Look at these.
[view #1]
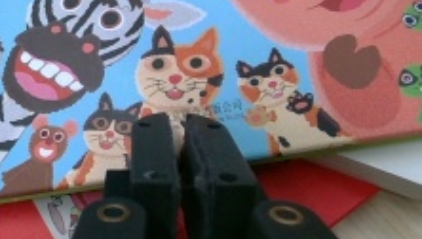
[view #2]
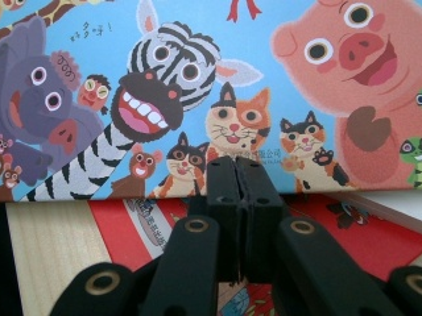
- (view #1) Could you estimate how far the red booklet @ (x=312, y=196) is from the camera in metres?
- about 0.115 m
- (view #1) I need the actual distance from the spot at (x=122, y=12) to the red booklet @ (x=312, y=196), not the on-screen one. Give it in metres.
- about 0.072 m
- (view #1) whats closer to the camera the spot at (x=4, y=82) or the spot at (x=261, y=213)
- the spot at (x=261, y=213)
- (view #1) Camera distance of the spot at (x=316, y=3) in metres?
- about 0.110 m
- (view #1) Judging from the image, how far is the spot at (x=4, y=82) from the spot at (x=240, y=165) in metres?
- about 0.073 m
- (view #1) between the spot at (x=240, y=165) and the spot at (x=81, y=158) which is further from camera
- the spot at (x=81, y=158)
